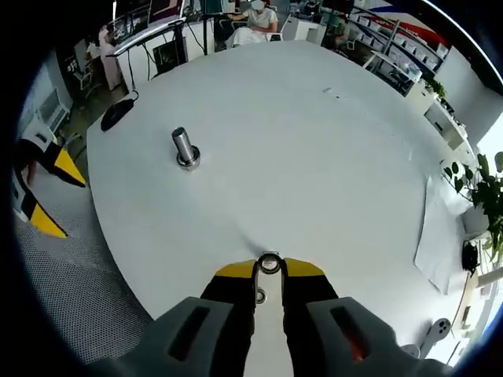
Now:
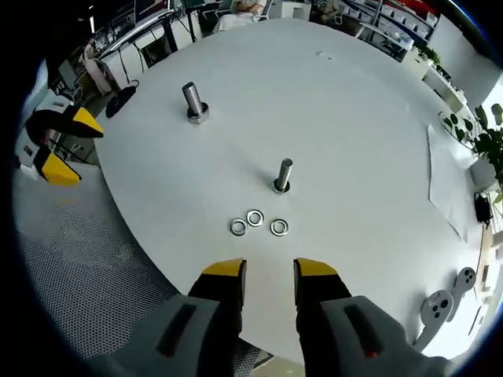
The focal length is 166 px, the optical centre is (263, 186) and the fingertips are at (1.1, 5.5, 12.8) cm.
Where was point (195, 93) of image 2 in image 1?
[186, 140]
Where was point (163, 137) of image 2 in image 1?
[152, 178]
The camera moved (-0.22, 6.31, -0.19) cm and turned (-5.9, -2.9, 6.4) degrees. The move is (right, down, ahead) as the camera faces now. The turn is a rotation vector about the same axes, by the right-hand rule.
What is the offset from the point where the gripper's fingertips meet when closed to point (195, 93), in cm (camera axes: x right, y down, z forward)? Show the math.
In image 1: (186, 140)
Lens distortion: too large to triangulate
Depth ≈ 19.1 cm
Right of the camera ≈ -9.6 cm
Down from the camera ≈ -13.0 cm
From the fingertips = (right, down, depth) − fingertips = (-9.6, -13.0, 19.1) − (1.1, 5.5, 12.8) = (-10.7, -18.5, 6.3) cm
Is that point where the fingertips would close? no
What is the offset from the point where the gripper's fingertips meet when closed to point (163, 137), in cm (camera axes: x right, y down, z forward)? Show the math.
In image 1: (152, 178)
Lens distortion: too large to triangulate
Depth ≈ 22.6 cm
Right of the camera ≈ -16.2 cm
Down from the camera ≈ -8.0 cm
From the fingertips = (right, down, depth) − fingertips = (-16.2, -8.0, 22.6) − (1.1, 5.5, 12.8) = (-17.3, -13.5, 9.8) cm
Is that point where the fingertips would close? no
